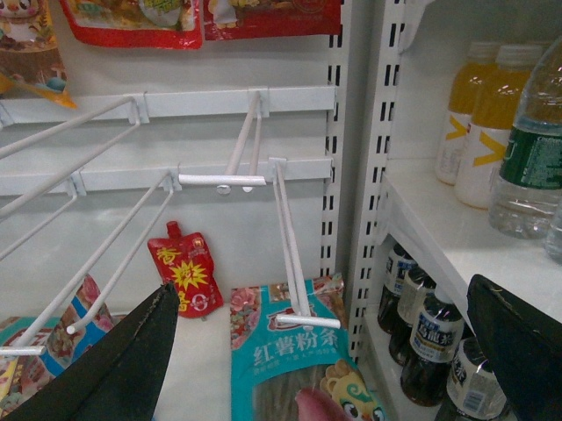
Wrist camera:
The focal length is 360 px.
- shallower of the point at (505, 382) and the point at (234, 228): point at (505, 382)
- the point at (272, 392) depth value (metres): 0.458
- camera depth of the point at (261, 335) (metres): 0.546
- straight-line distance the point at (509, 272) to the point at (272, 392) (metres): 0.316
- lens-to-point at (428, 279) distance (metres): 0.502
- farther from camera (the point at (368, 110) vs the point at (509, 272)): point at (368, 110)
